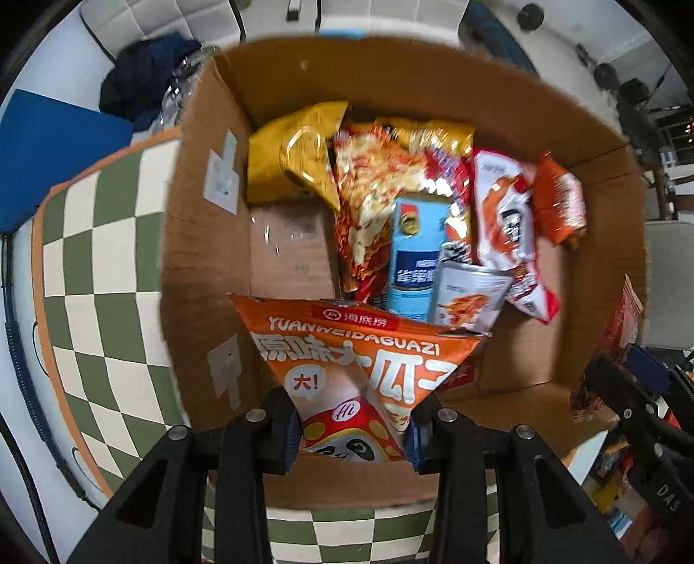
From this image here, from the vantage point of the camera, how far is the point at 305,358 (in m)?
0.077

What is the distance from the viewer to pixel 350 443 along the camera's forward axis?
8.0 centimetres

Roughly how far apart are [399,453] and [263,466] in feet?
0.149

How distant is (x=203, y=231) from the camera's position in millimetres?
127

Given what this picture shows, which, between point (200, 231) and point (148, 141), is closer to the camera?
point (200, 231)

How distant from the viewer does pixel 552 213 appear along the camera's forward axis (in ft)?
0.567

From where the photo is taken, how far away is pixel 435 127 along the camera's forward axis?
16.9 centimetres

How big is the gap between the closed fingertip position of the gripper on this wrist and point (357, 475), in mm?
79

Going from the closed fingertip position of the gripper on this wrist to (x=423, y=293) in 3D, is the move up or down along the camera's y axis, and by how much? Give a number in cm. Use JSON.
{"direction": "up", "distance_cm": 3.5}

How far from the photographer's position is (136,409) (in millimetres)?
216

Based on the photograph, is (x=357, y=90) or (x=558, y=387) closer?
(x=357, y=90)

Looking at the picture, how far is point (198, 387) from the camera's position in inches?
4.61

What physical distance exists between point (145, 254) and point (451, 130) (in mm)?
291

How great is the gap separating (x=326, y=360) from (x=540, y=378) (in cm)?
27.5

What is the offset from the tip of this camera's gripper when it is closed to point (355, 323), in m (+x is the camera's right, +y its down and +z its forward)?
(0.002, -0.026, -0.054)

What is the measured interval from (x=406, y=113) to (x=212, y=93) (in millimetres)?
135

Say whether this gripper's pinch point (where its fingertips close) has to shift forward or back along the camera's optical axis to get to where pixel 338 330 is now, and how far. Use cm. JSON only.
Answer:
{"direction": "back", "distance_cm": 5.4}

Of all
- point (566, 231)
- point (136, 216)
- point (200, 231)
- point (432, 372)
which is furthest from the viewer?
point (136, 216)

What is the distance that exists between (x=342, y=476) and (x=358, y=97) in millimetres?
246

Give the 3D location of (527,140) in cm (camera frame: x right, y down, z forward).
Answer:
(16.0, -13.6, 16.8)

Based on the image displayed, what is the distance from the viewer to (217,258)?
145mm

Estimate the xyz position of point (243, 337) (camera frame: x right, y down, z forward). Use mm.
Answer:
(-78, 32, 184)

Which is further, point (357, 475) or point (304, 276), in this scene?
point (304, 276)

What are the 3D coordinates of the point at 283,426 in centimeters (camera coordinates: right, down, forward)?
(-1.9, 4.0, 7.2)

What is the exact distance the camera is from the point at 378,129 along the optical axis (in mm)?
170

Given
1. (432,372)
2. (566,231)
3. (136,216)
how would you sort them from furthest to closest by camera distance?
(136,216), (566,231), (432,372)

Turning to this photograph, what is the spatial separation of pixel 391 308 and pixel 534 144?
20.5 centimetres
